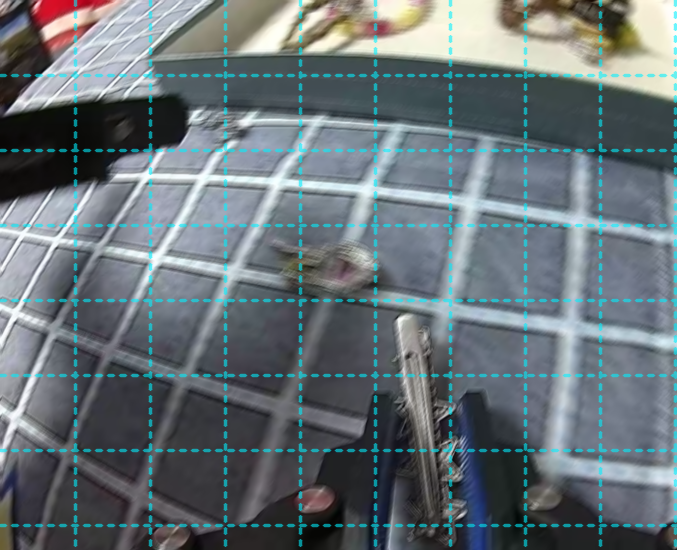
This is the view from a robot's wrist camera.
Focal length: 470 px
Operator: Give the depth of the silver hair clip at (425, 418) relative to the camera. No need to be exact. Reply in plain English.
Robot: Close to 12cm.
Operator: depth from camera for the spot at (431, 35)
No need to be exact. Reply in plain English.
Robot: 24cm, roughly.
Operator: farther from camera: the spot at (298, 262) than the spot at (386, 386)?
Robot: Yep.
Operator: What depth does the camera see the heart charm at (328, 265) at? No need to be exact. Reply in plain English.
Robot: Somewhere near 16cm.
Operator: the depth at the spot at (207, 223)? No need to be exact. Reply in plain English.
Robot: It's 19cm away.
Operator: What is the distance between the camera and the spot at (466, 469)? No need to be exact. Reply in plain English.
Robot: I'd estimate 9cm.
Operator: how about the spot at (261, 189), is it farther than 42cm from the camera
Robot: Nope.
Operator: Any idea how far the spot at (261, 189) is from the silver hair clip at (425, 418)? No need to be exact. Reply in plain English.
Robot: It comes to 12cm.
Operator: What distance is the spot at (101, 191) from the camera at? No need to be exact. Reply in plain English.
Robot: About 23cm from the camera.
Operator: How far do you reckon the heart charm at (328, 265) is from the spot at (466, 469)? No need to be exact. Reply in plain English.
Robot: They're about 9cm apart.
